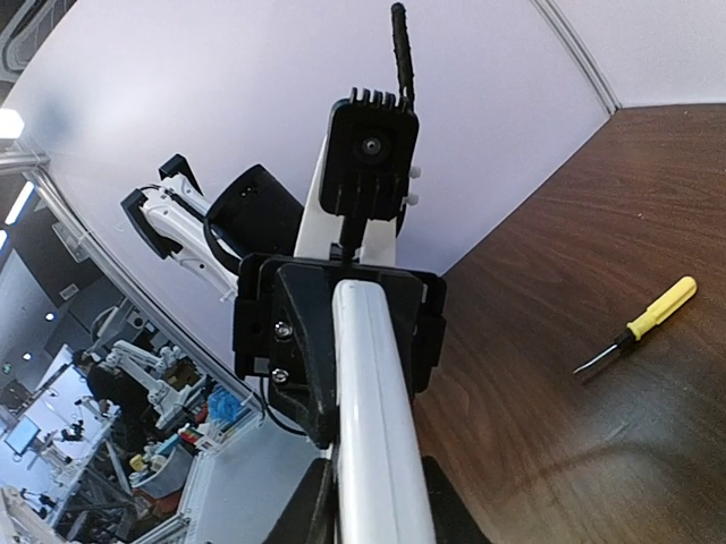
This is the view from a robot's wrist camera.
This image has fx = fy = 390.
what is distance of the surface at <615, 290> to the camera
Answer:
357 mm
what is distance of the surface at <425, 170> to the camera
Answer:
685 mm
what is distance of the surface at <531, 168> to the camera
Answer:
708 mm
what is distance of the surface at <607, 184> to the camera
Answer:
501 mm
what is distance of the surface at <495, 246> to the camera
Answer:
621 mm
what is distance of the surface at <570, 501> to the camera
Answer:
232 mm
